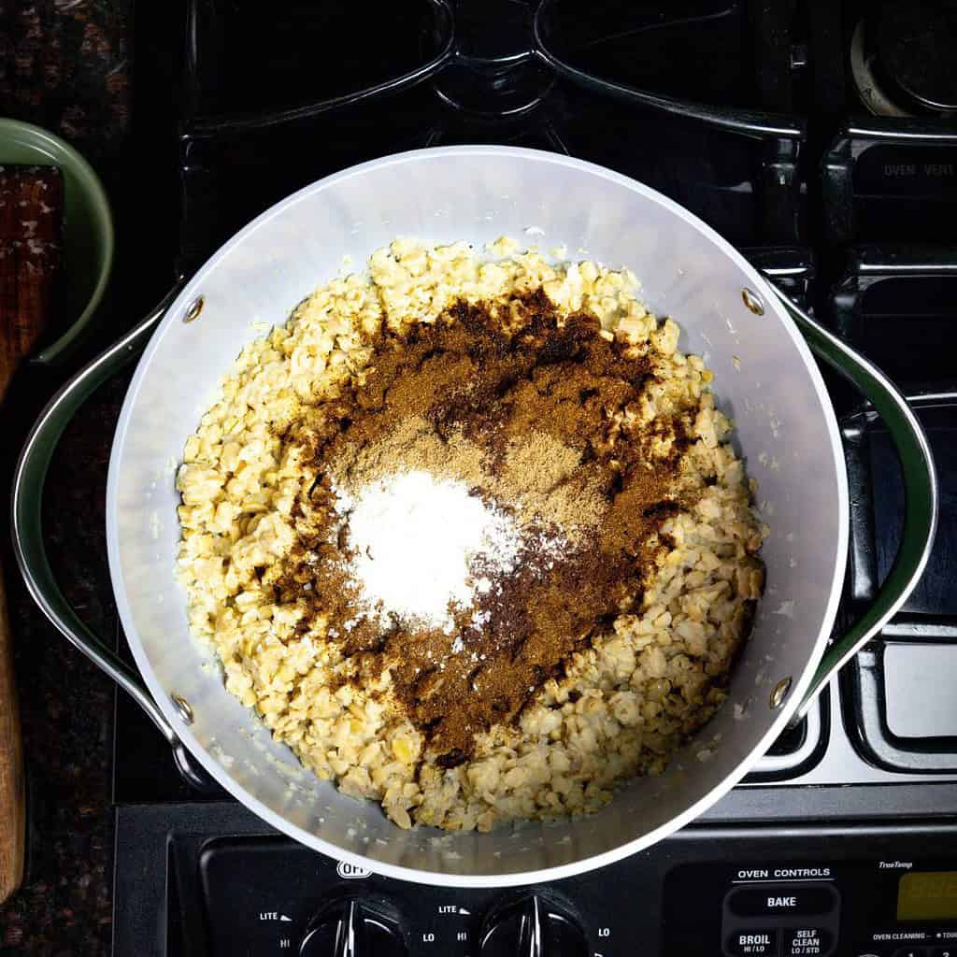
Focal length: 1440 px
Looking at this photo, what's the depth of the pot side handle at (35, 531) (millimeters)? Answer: 523
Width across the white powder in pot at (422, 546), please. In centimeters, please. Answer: 6.5
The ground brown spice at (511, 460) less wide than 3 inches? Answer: No.
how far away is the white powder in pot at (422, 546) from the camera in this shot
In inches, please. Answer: 22.0
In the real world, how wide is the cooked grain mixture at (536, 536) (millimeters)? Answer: 225
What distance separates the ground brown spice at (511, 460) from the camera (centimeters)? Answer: 56.1
